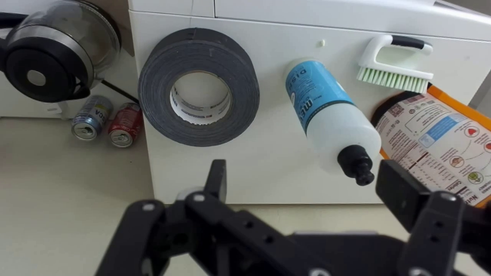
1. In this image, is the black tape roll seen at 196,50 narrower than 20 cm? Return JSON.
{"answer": true}
